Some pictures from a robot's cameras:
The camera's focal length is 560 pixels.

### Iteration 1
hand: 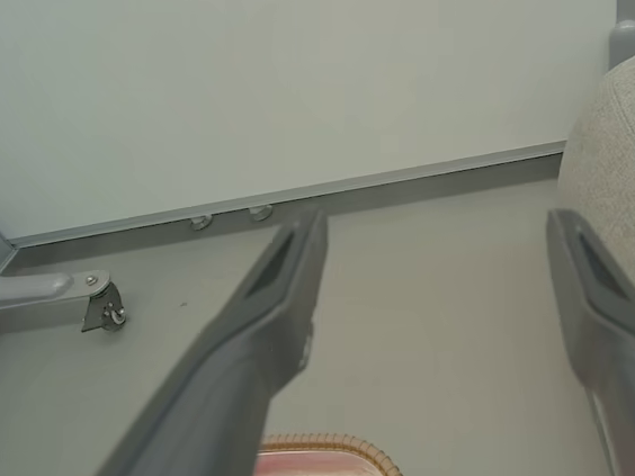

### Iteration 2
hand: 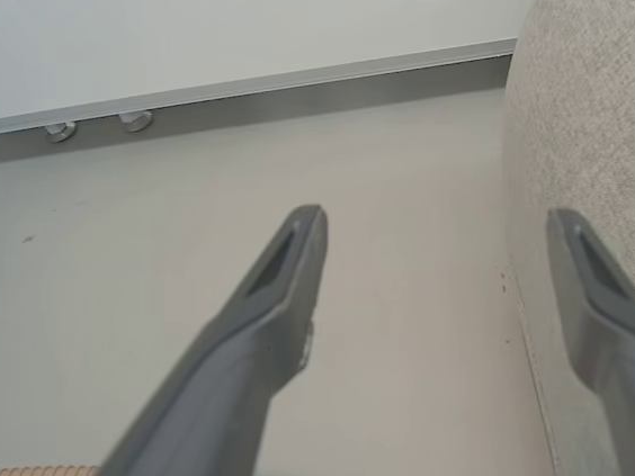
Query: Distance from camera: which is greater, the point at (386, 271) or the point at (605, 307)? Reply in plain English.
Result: The point at (386, 271) is further away.
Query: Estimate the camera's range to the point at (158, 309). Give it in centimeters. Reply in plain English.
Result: That's 60.9 centimeters.
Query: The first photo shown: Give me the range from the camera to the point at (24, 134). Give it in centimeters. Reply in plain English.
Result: Approximately 87.9 centimeters.
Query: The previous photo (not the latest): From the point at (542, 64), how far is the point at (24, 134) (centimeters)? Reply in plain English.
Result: Straight line: 73.7 centimeters.
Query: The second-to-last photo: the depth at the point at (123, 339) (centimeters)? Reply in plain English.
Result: Depth: 89.8 centimeters.
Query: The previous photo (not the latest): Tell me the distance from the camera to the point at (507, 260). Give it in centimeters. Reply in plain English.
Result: Roughly 73.8 centimeters.
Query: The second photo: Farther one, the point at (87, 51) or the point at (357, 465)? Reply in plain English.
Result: The point at (87, 51).
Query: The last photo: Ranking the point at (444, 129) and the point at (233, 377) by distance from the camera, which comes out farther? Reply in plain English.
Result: Looks like the point at (444, 129).
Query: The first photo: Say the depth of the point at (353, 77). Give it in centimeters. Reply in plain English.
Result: It's roughly 73.1 centimeters from the lens.
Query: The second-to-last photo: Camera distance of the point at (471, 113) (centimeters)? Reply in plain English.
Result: Close to 73.8 centimeters.
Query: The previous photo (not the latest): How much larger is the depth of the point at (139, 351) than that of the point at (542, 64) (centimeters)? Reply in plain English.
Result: It's 19.2 centimeters deeper.
